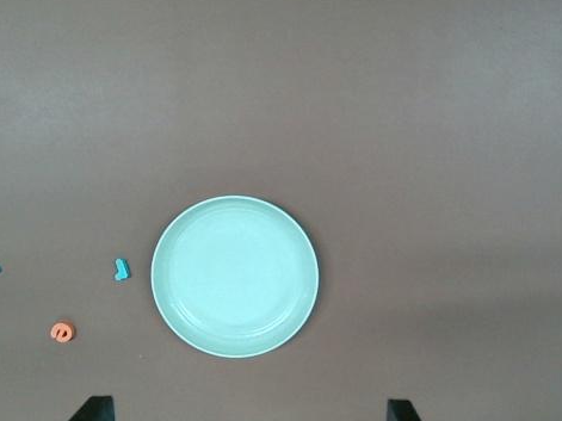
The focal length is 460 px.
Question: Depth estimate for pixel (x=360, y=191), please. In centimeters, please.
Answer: In camera coordinates, pixel (x=360, y=191) has a depth of 55.9 centimeters.

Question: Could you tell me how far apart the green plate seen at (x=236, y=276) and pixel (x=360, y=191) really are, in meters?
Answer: From the green plate seen at (x=236, y=276) to pixel (x=360, y=191) it is 0.183 meters.

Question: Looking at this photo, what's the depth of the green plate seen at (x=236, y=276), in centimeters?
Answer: In this image, the depth of the green plate seen at (x=236, y=276) is roughly 56.6 centimeters.

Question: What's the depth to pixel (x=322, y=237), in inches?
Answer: Pixel (x=322, y=237) lies at roughly 22.3 inches from the camera.

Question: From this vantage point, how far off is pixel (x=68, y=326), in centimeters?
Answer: The distance between the lens and pixel (x=68, y=326) is 57.6 centimeters.

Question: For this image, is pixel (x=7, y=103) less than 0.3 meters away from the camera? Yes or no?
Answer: no

